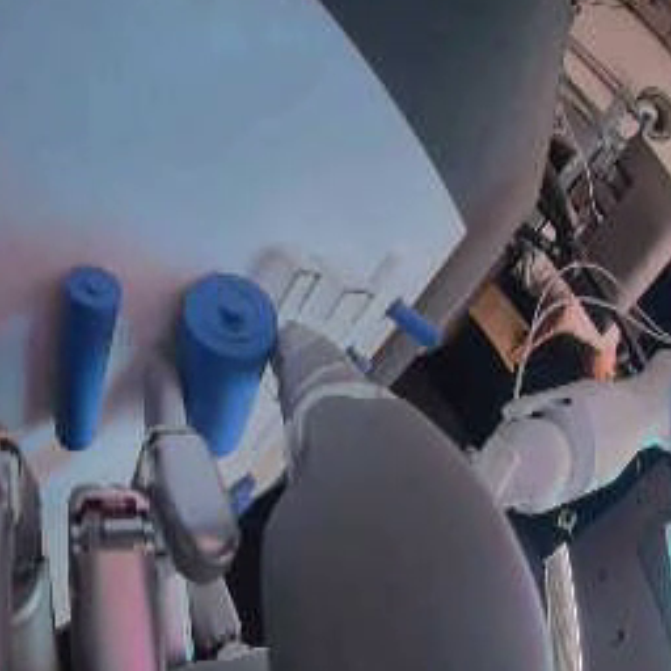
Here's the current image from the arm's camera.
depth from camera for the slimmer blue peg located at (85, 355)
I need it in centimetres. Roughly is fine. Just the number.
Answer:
7
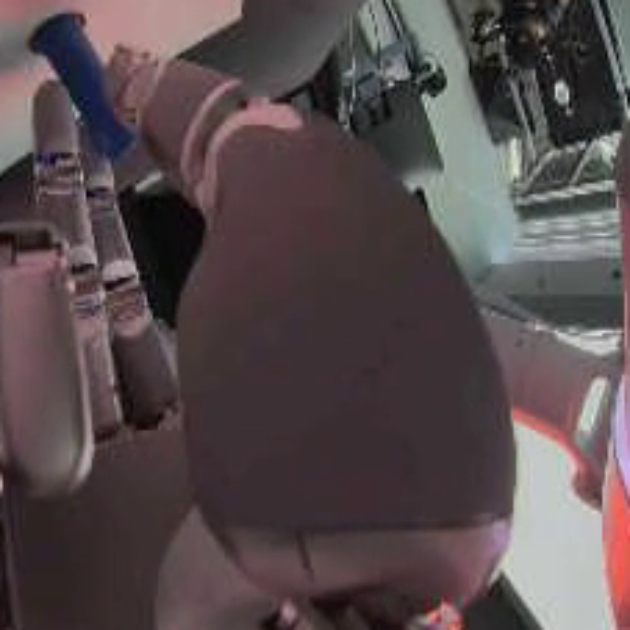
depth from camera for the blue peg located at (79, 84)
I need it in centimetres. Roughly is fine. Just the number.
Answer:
9
